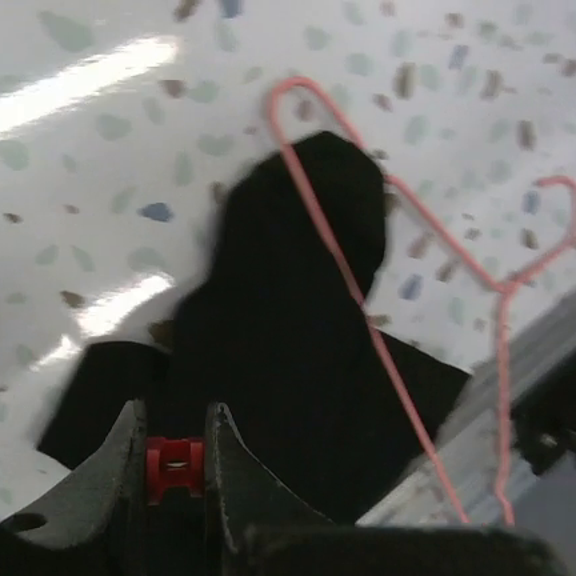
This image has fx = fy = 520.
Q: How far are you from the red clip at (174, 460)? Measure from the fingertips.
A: Roughly 2.0 centimeters.
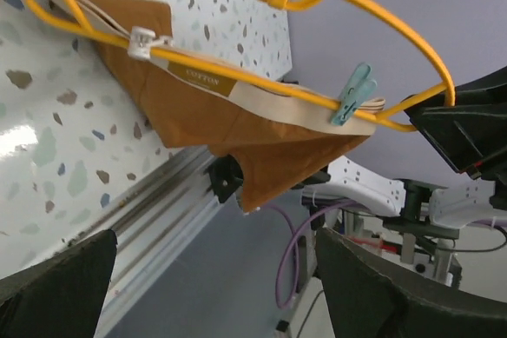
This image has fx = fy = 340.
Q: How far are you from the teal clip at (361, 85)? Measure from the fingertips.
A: Roughly 18.2 centimeters.
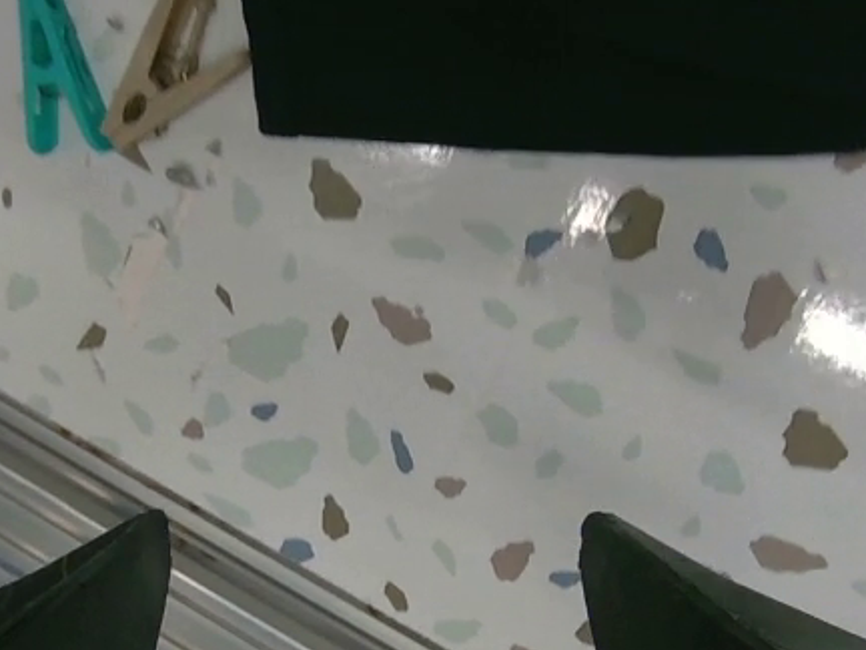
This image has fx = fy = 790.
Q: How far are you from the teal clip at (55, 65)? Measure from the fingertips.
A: Roughly 18.7 centimeters.
